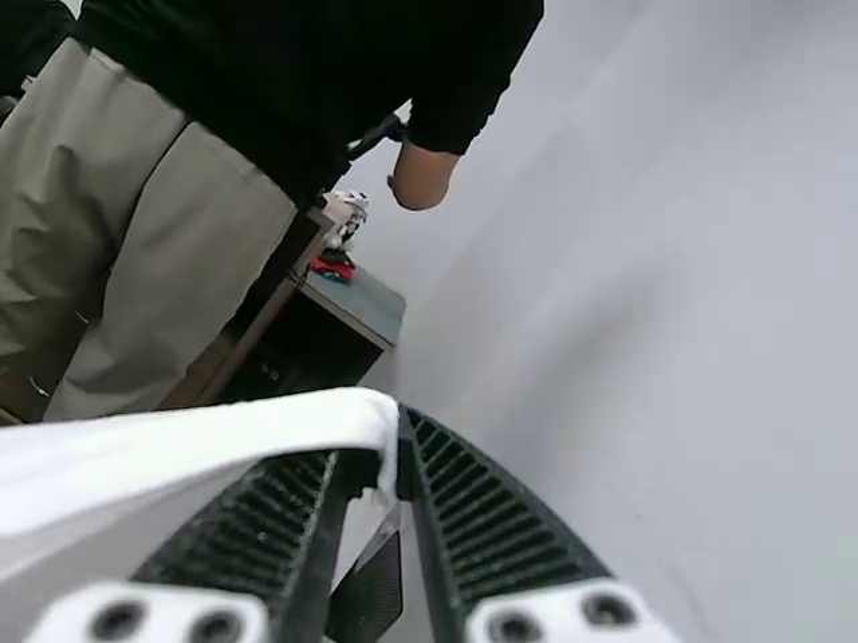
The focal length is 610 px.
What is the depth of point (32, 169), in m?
0.70
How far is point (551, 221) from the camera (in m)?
1.14
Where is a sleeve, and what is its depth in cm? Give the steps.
Position in the image: (453, 106)
Opposite edges: (452, 56), (504, 91)
Span in pixels = sqrt((504 - 452)**2 + (91 - 56)**2) = 63 px
Physical span ~ 8.0 cm
Distance from the camera = focal length * physical span / span in pixels = 610 * 8.0 / 63 = 77.5 cm
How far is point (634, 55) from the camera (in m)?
1.27
